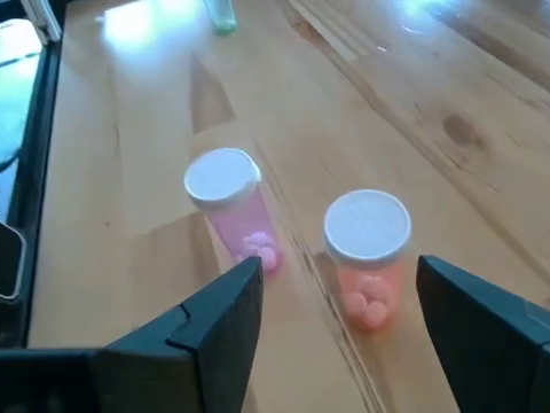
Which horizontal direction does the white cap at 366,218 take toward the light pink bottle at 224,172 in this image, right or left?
left

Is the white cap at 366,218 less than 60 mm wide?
yep

